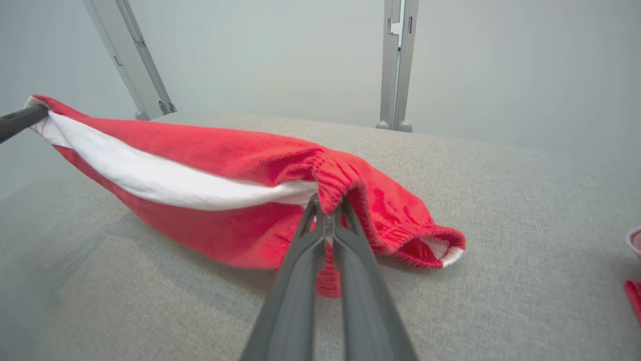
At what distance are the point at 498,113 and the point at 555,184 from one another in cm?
40.6

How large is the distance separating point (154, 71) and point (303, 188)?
1232mm

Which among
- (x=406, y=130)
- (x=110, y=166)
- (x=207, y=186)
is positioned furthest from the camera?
(x=406, y=130)

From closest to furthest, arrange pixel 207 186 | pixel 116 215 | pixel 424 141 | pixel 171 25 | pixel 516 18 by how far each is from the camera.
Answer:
pixel 207 186 → pixel 116 215 → pixel 424 141 → pixel 516 18 → pixel 171 25

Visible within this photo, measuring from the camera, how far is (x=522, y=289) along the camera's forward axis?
0.605 ft

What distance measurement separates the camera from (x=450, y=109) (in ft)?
2.12

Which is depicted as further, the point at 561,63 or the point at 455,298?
the point at 561,63

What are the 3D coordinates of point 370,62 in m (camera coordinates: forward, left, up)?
(0.654, -0.138, 0.312)

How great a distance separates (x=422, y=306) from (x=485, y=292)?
50 mm

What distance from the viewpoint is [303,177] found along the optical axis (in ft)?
0.37

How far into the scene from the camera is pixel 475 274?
0.20 meters

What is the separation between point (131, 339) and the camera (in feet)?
0.64

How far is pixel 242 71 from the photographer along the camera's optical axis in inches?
33.09

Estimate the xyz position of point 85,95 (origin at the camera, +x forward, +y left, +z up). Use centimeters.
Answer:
(86.7, 84.4, 30.9)

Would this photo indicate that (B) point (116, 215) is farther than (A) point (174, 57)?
No

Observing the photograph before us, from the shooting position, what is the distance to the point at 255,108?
91.4 cm

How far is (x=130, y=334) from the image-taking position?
0.654ft

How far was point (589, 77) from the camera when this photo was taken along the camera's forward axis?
48.1 centimetres

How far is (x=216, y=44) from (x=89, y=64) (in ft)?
1.60

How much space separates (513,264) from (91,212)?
480 mm

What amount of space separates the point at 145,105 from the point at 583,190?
1.37m

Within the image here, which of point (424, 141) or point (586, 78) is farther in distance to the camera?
point (586, 78)

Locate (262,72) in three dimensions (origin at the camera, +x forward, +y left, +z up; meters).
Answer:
(0.811, 0.184, 0.352)
